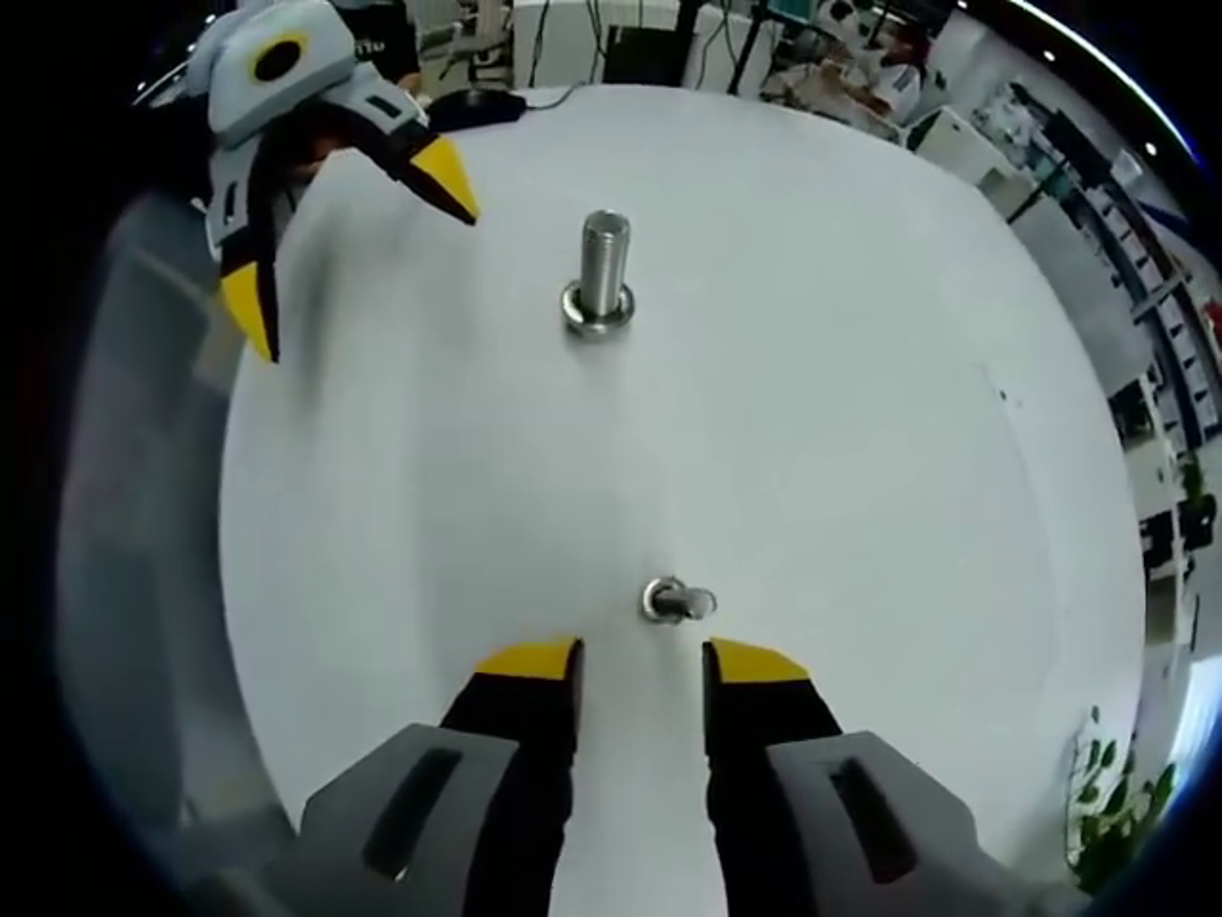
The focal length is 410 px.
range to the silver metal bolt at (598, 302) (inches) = 7
